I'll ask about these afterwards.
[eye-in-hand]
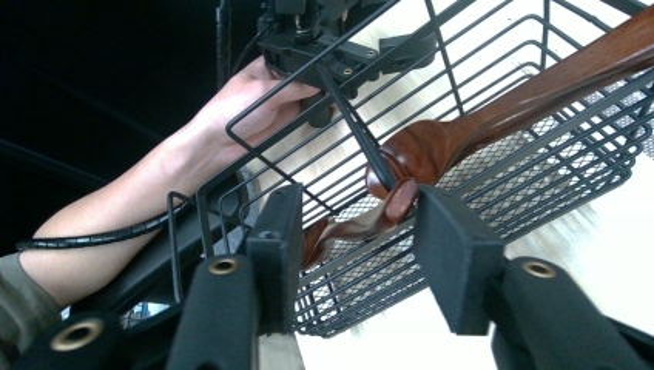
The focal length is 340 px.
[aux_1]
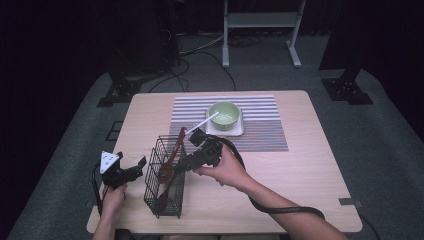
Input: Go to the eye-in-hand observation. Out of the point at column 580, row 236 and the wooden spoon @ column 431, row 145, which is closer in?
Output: The wooden spoon @ column 431, row 145.
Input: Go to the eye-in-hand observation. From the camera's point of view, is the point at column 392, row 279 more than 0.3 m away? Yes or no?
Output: no
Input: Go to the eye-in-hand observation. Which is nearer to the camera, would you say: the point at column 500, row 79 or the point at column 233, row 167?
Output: The point at column 233, row 167 is in front.
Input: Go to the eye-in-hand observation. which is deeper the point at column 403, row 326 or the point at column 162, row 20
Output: The point at column 162, row 20 sits farther back.
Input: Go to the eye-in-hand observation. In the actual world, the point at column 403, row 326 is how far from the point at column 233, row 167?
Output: They're about 0.157 m apart.
